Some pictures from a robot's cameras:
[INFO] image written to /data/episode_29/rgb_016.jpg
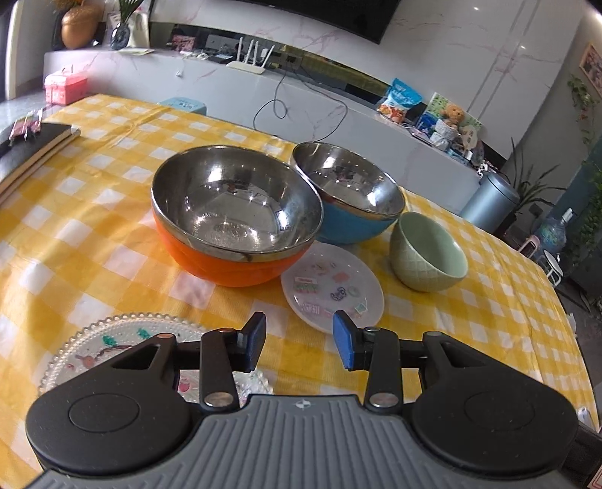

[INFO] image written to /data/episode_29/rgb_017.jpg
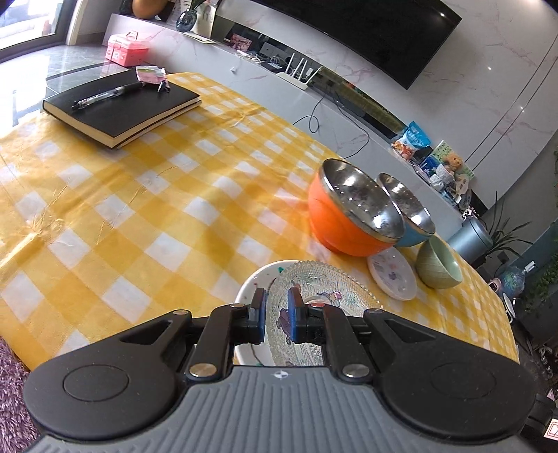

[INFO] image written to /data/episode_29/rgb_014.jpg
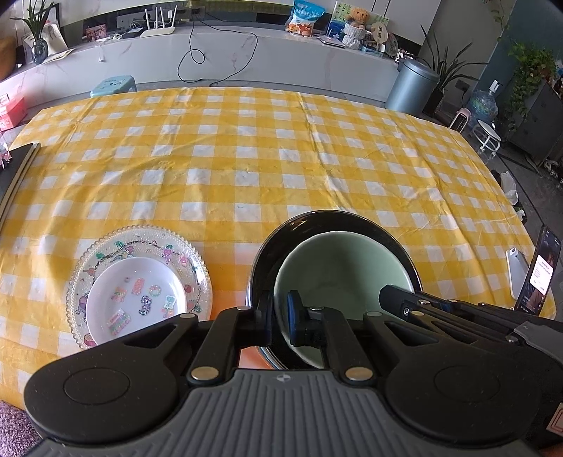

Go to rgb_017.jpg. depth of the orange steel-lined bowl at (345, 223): 24 cm.
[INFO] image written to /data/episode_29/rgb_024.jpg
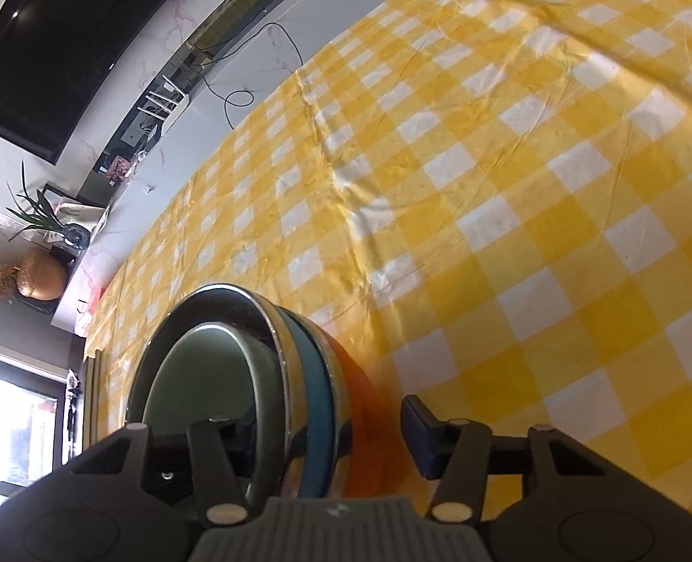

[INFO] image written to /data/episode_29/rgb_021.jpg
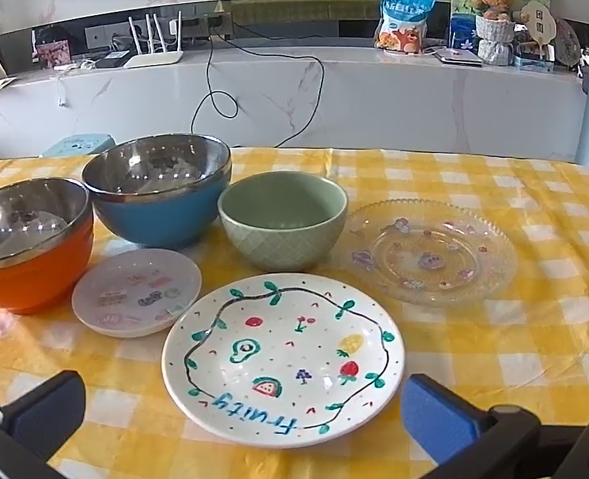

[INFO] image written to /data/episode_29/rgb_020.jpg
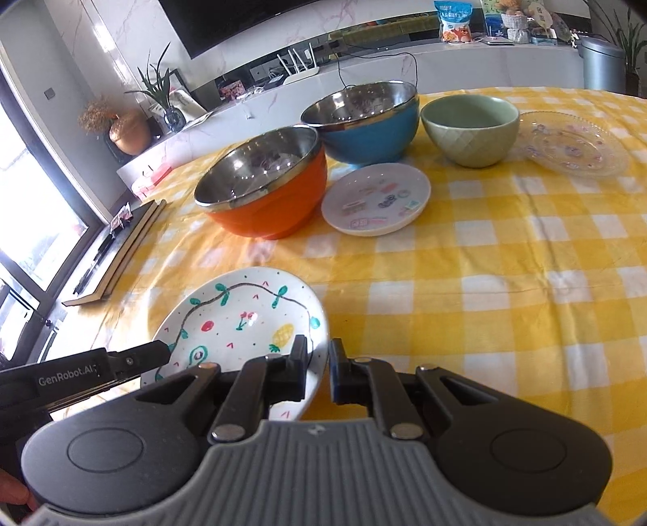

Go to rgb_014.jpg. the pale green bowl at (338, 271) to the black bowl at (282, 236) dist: 5 cm.
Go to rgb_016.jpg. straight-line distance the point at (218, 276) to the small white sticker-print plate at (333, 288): 11 cm.
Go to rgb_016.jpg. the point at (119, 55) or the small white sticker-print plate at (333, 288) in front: The small white sticker-print plate at (333, 288).
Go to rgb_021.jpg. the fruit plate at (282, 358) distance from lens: 29 cm.
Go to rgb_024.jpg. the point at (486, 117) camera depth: 22 cm.
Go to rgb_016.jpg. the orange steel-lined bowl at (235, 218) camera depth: 21 cm.
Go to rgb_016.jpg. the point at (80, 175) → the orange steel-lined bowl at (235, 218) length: 20 cm.
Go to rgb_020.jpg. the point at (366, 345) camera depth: 18 cm.
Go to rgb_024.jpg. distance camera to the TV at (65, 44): 101 cm.
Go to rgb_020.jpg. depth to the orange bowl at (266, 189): 21 cm.
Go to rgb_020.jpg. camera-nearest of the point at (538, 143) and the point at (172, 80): The point at (538, 143).
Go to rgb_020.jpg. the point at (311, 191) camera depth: 24 cm.
